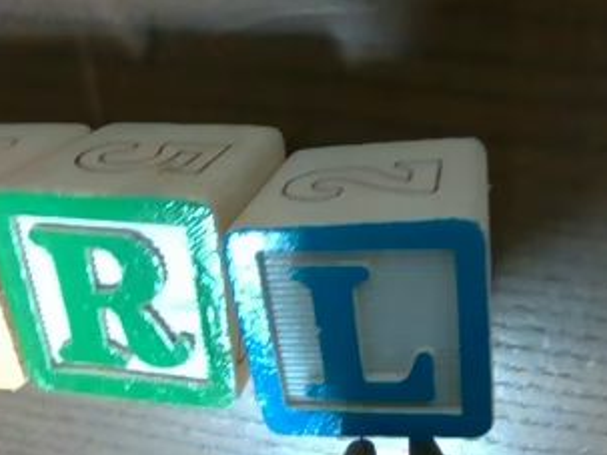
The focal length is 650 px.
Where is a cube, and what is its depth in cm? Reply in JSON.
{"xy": [359, 243], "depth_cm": 7.3}
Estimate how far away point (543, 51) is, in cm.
8.8
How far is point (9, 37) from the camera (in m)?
0.10
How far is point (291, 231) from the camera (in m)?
0.07
